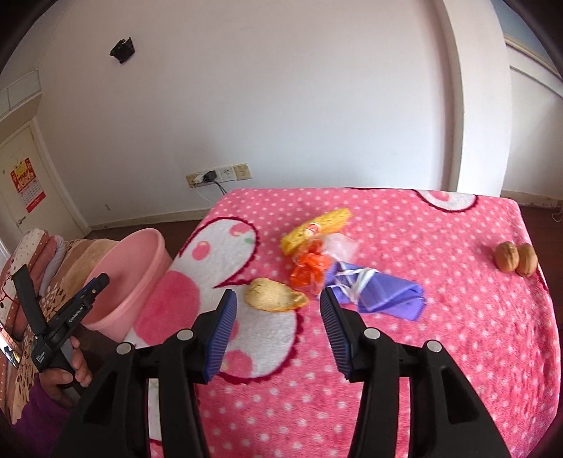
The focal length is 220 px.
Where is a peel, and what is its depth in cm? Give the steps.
Location: (273, 289)
Edge pixels: (271, 312), (281, 283)
Size in pixels = sqrt((281 - 271)**2 + (312 - 283)**2) = 31 px
Physical size ~ 3.1 cm
Depth = focal length * physical size / size in pixels = 220 * 3.1 / 31 = 22.0 cm
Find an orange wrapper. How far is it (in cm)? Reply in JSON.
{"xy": [310, 270], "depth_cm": 19.4}
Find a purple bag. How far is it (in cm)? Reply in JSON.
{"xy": [380, 291], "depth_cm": 15.4}
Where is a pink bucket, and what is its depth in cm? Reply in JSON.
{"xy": [127, 278], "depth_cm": 37.9}
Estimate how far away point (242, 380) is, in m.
0.155
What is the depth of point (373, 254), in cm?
22.1
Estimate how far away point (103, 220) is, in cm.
190.8
